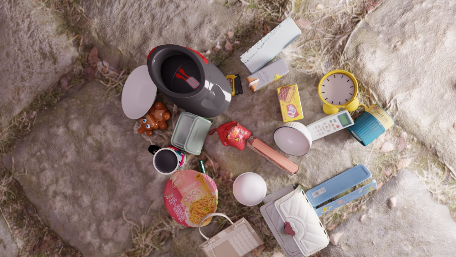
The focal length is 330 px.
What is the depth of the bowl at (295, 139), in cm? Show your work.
Edge pixels: (273, 138), (312, 138)
True span ~ 11.8 cm
Span in the image = 312 - 273 = 39 px
Depth = focal length * true span / span in the image = 330 * 11.8 / 39 = 99.8 cm
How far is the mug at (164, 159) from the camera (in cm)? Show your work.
Edge pixels: (152, 159), (186, 159)
True span ~ 10.7 cm
Span in the image = 186 - 152 = 34 px
Depth = focal length * true span / span in the image = 330 * 10.7 / 34 = 103.9 cm
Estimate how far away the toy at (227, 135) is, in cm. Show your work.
Edge pixels: (213, 128), (242, 149)
True span ~ 11.2 cm
Span in the image = sqrt((242 - 213)**2 + (149 - 128)**2) = 36 px
Depth = focal length * true span / span in the image = 330 * 11.2 / 36 = 102.7 cm
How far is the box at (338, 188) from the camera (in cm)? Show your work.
Edge pixels: (311, 204), (371, 174)
True span ~ 21.0 cm
Span in the image = sqrt((371 - 311)**2 + (204 - 174)**2) = 67 px
Depth = focal length * true span / span in the image = 330 * 21.0 / 67 = 103.4 cm
